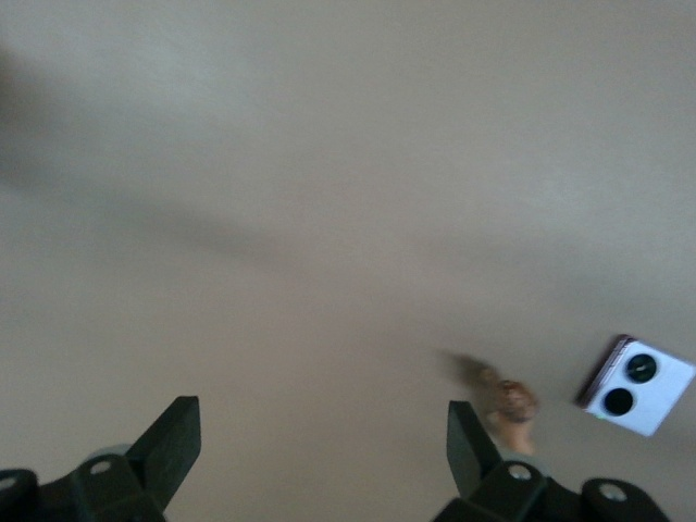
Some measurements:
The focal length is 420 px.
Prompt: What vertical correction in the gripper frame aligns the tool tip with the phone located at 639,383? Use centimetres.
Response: Shift 7.3 cm down.

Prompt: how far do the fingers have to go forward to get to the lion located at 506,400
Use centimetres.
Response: Approximately 20.7 cm.

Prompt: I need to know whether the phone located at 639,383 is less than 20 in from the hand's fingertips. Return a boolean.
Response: True

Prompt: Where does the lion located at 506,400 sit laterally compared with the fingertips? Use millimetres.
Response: Roughly 149 mm to the right.

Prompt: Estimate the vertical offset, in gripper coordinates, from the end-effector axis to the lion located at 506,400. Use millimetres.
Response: Shift 78 mm down.

